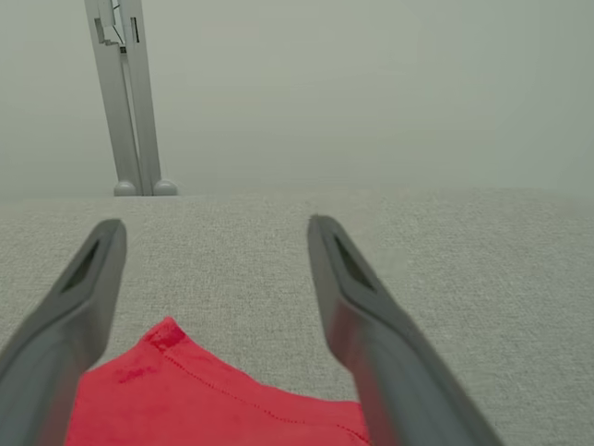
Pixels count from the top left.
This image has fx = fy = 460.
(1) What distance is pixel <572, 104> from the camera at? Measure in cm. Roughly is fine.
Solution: Its depth is about 74 centimeters.
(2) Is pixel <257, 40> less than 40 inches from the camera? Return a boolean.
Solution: true
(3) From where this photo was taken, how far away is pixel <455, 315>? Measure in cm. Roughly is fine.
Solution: Its depth is about 32 centimeters.
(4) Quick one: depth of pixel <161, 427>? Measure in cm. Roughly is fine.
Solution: 22 centimeters.
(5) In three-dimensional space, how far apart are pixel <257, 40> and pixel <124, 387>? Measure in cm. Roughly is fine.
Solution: Best guess: 53 centimeters.
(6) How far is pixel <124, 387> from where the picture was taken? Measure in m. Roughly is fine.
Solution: Looks like 0.24 meters.
